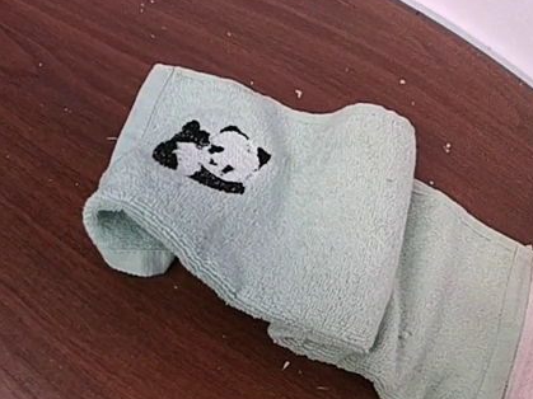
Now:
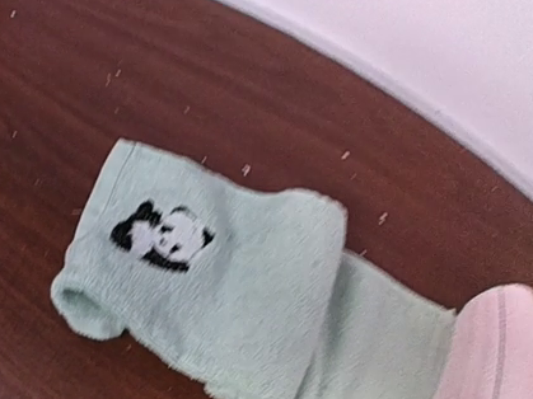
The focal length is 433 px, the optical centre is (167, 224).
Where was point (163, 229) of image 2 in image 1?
[212, 149]
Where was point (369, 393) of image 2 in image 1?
[451, 337]
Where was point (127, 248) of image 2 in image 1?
[173, 166]
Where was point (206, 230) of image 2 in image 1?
[261, 150]
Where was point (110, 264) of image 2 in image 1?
[153, 181]
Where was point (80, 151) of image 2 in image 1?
[114, 77]
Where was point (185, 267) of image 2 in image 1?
[240, 188]
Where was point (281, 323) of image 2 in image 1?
[357, 248]
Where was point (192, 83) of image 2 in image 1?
[233, 9]
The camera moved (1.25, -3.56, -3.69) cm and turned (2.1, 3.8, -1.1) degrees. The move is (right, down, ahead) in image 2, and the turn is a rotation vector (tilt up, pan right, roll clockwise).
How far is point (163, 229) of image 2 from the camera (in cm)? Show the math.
In image 1: (212, 149)
Lens distortion: small
Without the rotation = (212, 149) rotated by (-2.1, -3.8, 1.1) degrees = (184, 166)
Disparity in y = 166 − 229 = -63 px
Pixels from centre = 166 − 224 = -58 px
Depth = (focal length × move down − pixels from centre × move ahead) ÷ disparity = (433 × (-3.56) − (-58) × (-3.69)) ÷ (-63) = (-1541.48 − 214.02) ÷ (-63) = -1755.5 ÷ (-63) = 27.9 cm
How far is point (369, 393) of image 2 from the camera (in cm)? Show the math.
In image 1: (451, 337)
Lens distortion: too large to triangulate
Estimated depth ≈ 24.2 cm
